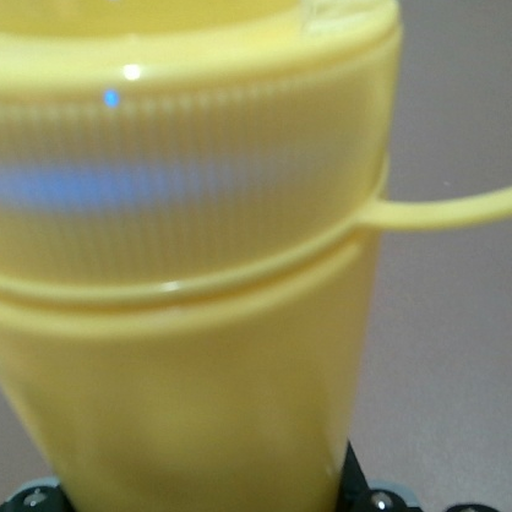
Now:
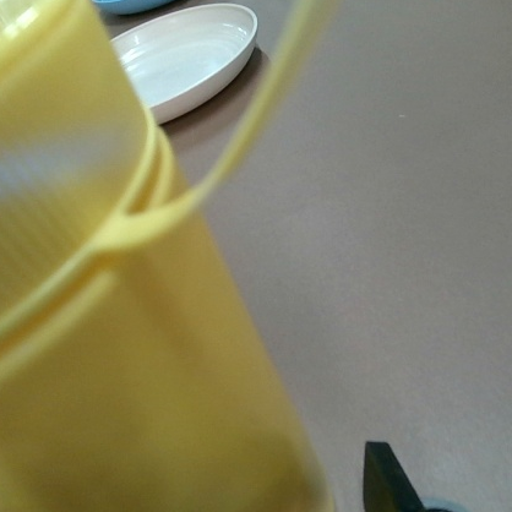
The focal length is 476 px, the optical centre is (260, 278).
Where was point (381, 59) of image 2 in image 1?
[430, 113]
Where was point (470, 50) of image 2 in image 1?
out of view
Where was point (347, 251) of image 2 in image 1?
[386, 328]
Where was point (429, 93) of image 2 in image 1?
[475, 163]
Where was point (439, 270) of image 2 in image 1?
[471, 362]
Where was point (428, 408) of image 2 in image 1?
[451, 501]
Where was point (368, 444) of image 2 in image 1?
on the gripper
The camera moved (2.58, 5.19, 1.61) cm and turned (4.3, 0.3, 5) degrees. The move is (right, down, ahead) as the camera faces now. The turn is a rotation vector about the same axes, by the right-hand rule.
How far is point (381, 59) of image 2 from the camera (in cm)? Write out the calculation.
In image 1: (430, 113)
Lens distortion: small
With the camera's turn undone = (430, 113) rotated by (-4.3, -0.3, -5) degrees = (410, 139)
Shift in y = 139 − 59 = 80 px
Pixels from centre = 139 − 278 = -139 px
Depth = (focal length × move down − pixels from centre × move ahead) ÷ shift = (476 × 5.19 − (-139) × 1.61) ÷ 80 = (2470.44 − (-223.79)) ÷ 80 = 2694.23 ÷ 80 = 33.7 cm
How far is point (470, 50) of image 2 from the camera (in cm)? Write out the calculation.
In image 1: out of view, so can't triangulate
Depth by eye ≈ 30.9 cm
